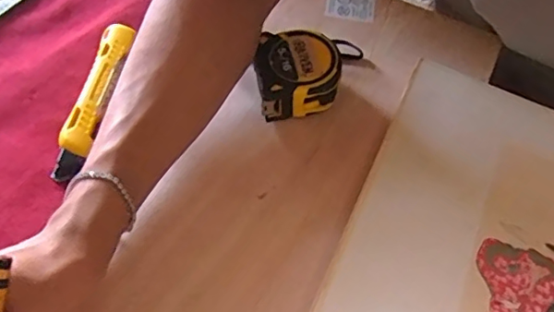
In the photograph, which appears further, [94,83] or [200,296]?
[94,83]

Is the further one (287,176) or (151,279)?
(287,176)

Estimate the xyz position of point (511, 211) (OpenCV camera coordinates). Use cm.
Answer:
(16.8, 4.0, 38.0)

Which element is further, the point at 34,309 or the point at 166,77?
the point at 166,77

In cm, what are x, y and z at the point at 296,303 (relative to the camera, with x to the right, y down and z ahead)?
(1.2, 9.3, 33.4)

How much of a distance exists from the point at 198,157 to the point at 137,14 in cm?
17.2

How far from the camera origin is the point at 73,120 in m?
0.398

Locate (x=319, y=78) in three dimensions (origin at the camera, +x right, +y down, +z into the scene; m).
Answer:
(0.031, -0.058, 0.397)

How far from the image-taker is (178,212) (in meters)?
0.368

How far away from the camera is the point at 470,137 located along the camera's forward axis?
41.7cm

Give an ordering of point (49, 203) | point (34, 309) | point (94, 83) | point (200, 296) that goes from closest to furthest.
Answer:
point (34, 309), point (200, 296), point (49, 203), point (94, 83)

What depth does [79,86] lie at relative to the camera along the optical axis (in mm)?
434

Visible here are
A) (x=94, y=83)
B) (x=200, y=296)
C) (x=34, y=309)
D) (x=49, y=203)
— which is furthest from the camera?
(x=94, y=83)

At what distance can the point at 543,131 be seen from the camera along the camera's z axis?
1.384 feet

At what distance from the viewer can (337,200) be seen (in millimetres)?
376

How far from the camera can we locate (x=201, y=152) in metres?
0.396

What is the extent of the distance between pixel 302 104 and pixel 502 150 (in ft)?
0.523

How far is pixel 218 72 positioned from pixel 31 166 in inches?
6.02

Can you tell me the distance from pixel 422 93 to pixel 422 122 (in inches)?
1.20

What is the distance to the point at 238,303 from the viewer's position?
33.2 centimetres

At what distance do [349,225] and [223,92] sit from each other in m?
0.128

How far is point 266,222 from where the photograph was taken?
366 millimetres

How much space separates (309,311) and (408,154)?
14.1cm
